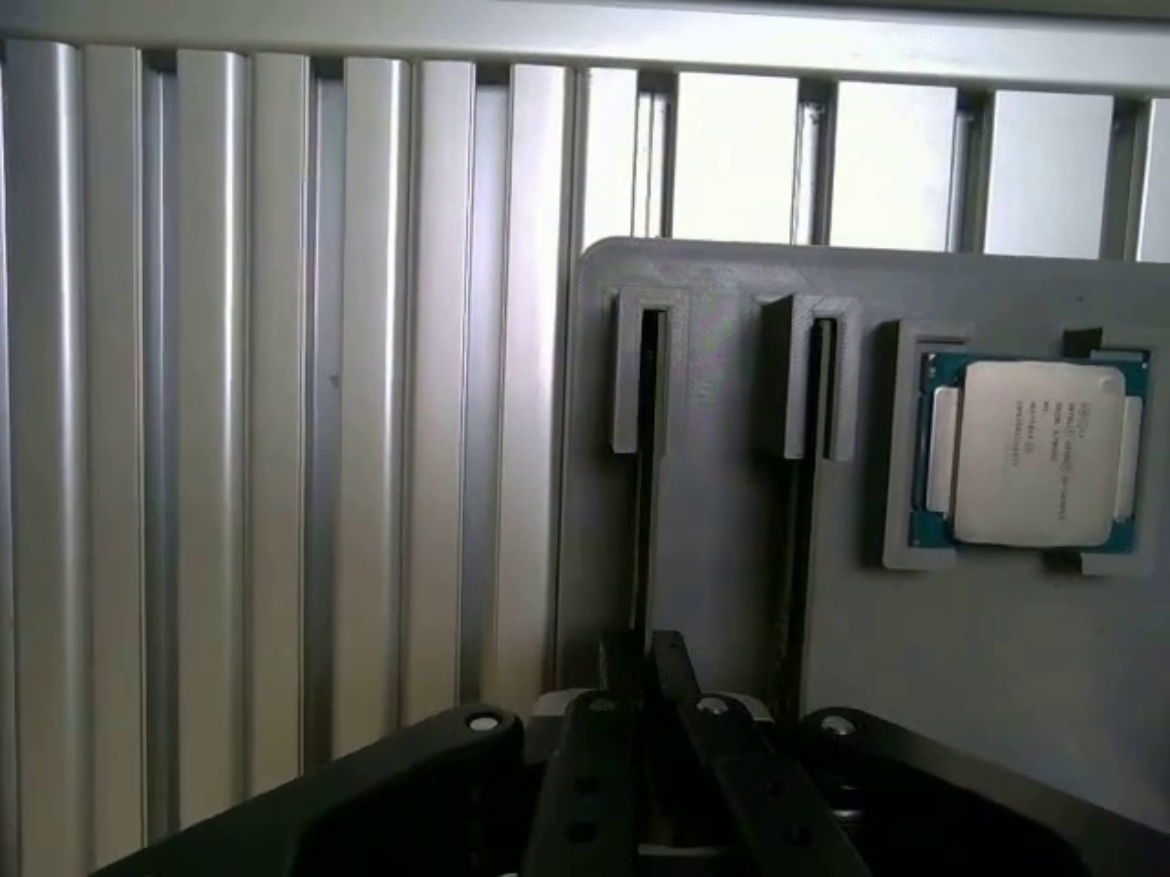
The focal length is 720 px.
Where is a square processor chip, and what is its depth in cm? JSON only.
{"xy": [1031, 450], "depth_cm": 16.2}
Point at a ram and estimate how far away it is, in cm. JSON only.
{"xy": [644, 532], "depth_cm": 16.9}
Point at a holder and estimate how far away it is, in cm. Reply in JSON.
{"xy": [712, 603], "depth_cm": 17.7}
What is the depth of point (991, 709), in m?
0.180
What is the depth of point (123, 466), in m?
0.180
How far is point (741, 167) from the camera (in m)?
0.177
